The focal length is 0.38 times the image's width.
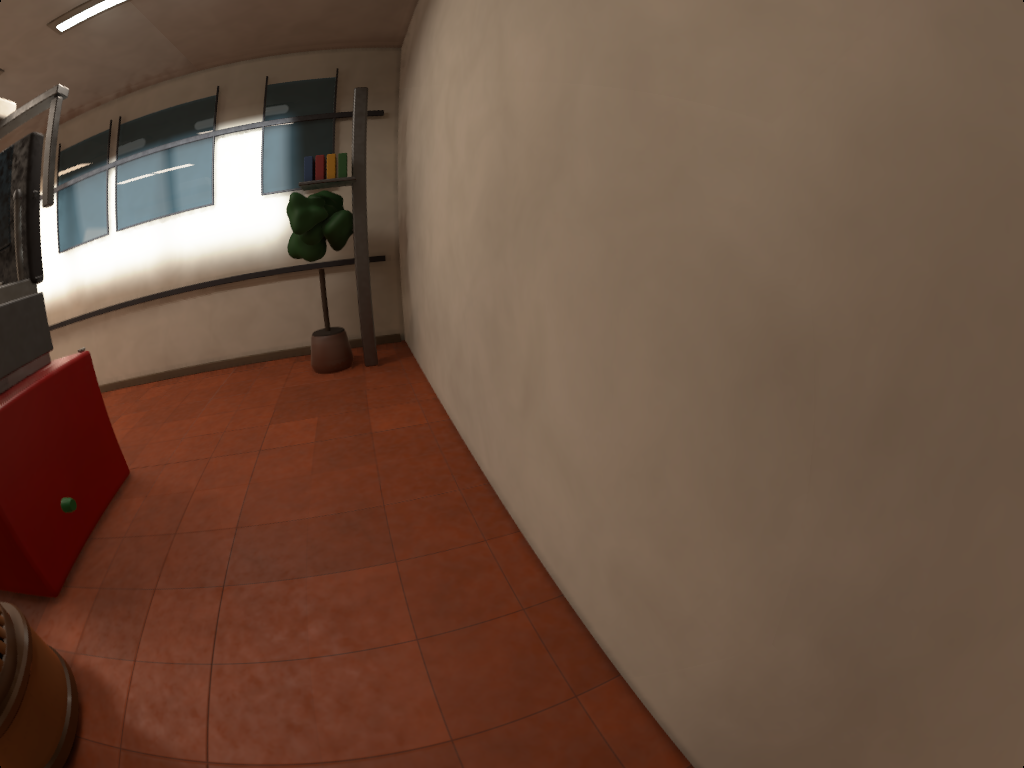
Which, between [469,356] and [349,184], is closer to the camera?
[469,356]

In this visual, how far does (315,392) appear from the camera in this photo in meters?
2.632

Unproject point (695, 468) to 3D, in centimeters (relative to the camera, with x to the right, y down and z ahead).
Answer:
(29.4, 13.5, 55.9)

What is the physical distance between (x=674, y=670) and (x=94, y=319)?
5299 millimetres

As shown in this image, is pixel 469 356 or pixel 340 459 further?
pixel 340 459

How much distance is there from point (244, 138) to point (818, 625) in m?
4.583

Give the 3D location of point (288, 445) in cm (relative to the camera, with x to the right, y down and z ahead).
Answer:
(-127.1, 35.0, 191.9)

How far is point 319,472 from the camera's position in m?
1.703

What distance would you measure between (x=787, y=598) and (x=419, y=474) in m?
1.584

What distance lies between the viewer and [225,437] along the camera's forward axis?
194.9cm

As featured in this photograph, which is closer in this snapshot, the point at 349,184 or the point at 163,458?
the point at 163,458

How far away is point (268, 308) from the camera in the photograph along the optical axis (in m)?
3.251

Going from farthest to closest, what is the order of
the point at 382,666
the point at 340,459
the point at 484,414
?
1. the point at 340,459
2. the point at 484,414
3. the point at 382,666

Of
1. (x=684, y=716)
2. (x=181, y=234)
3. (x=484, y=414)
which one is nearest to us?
(x=684, y=716)

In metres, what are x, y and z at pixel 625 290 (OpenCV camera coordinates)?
(0.205, -0.169, 0.662)

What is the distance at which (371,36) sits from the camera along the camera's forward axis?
2422 mm

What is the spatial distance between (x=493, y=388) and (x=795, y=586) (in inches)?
46.68

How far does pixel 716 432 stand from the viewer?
0.511 m

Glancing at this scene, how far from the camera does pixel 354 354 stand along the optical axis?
350.2 cm

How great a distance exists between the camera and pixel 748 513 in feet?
1.510

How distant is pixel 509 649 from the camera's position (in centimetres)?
91.3

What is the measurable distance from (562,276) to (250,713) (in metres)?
1.422

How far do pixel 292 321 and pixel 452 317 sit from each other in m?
2.458
